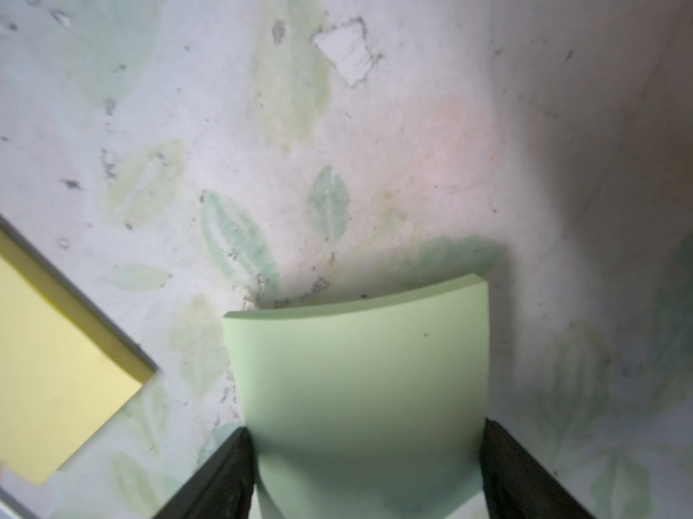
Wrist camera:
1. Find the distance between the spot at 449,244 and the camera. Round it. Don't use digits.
nine centimetres
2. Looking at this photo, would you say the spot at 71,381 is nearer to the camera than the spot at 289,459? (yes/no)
no
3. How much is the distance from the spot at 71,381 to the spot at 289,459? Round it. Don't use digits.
ten centimetres
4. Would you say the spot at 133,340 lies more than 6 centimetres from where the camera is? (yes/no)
yes
